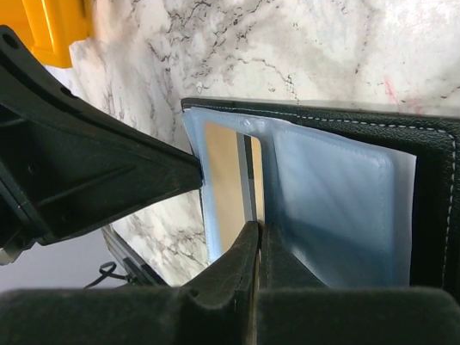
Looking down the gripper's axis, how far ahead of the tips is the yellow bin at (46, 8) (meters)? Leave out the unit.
0.185
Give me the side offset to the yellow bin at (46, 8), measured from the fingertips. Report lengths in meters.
0.167 to the left
